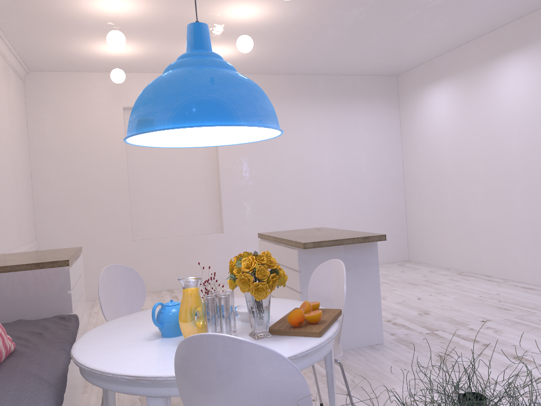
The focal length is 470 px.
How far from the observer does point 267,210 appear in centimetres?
676

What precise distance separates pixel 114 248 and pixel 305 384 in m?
5.40

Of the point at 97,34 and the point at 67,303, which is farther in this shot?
the point at 97,34

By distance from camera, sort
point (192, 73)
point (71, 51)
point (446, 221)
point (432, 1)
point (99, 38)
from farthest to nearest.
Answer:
point (446, 221) > point (71, 51) > point (99, 38) > point (432, 1) > point (192, 73)

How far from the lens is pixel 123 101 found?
6.18 m

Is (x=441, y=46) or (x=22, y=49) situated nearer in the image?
(x=22, y=49)

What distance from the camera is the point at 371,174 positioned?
7266 mm

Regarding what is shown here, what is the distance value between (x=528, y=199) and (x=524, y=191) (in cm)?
9

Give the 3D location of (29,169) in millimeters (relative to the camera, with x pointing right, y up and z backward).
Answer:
(-2978, 409, -5798)

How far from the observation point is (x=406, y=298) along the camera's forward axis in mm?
4933

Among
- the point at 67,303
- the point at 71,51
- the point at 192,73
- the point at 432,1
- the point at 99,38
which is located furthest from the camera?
the point at 71,51

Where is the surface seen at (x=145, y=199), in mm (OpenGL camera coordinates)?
(-1711, 47, -6388)

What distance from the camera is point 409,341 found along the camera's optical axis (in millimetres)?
3592

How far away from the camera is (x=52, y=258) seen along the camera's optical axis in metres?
3.37

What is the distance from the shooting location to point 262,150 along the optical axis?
6742mm

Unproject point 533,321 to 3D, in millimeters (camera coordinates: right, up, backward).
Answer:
(2174, -979, -3867)

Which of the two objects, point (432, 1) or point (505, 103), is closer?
point (432, 1)

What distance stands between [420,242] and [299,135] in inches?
96.9

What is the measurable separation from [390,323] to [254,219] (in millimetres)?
3029

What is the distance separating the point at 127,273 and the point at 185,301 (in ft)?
3.94

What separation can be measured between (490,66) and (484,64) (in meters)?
0.11

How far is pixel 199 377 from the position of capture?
1.27 meters

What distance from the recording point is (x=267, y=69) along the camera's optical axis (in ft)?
21.4
